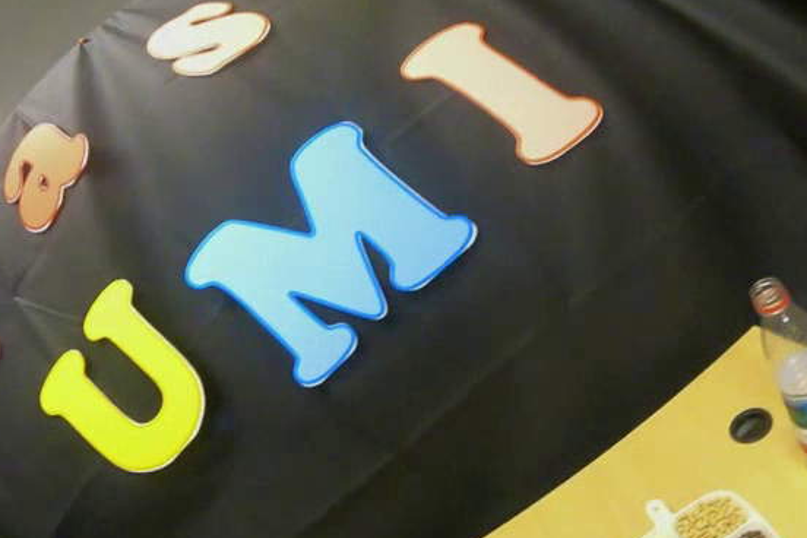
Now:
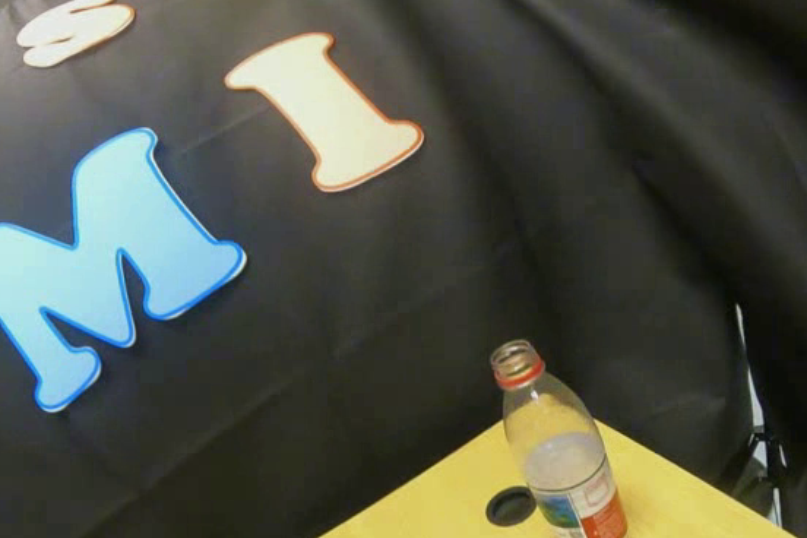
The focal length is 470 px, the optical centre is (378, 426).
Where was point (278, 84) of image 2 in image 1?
[453, 71]
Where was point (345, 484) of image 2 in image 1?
[593, 428]
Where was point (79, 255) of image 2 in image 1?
[318, 241]
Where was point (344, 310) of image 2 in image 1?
[575, 269]
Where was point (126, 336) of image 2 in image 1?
[378, 309]
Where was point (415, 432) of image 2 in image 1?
[649, 375]
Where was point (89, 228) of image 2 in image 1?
[323, 216]
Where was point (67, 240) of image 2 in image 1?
[303, 229]
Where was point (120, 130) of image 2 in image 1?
[322, 126]
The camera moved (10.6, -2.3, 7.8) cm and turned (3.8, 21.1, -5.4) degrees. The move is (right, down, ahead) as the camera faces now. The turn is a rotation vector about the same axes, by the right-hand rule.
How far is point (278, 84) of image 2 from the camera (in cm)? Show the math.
Same point in image 1: (453, 71)
Lens distortion: too large to triangulate
Depth ≈ 46.2 cm
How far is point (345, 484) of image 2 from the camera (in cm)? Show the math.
Same point in image 1: (593, 428)
Lens distortion: too large to triangulate
Depth ≈ 64.3 cm
